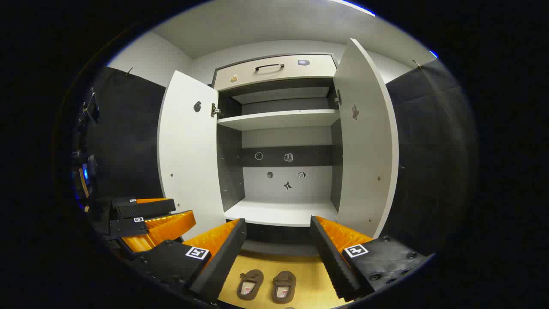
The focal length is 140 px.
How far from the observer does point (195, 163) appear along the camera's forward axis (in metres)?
0.395

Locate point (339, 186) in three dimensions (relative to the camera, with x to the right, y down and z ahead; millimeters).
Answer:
(271, 136, 526)

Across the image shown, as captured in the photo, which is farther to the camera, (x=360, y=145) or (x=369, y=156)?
(x=360, y=145)

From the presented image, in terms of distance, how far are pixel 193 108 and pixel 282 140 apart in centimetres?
48.0

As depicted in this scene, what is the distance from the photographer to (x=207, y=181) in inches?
17.51

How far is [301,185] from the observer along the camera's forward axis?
715mm

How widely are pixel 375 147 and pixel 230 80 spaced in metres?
0.576

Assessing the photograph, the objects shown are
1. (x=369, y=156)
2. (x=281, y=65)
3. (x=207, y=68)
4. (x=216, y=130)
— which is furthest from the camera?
(x=207, y=68)

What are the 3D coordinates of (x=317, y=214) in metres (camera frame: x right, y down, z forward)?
(0.177, 0.273, 0.519)

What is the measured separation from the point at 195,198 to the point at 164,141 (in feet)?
0.742

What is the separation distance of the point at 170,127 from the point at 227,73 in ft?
1.250

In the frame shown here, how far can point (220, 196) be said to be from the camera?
50.7cm

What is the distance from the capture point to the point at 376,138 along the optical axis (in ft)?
0.671

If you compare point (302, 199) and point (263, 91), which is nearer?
point (263, 91)

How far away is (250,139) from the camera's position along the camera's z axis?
2.482ft

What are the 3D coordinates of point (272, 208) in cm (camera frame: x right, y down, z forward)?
(-1.6, 27.2, 60.9)

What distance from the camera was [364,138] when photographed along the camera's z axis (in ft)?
0.851

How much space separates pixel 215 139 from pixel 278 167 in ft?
1.211

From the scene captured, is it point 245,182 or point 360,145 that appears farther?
point 245,182

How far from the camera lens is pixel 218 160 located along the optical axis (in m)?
0.528

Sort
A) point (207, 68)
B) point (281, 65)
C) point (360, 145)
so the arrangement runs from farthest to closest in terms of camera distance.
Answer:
point (207, 68)
point (281, 65)
point (360, 145)

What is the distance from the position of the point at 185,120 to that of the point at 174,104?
0.233 feet

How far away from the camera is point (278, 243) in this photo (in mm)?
553
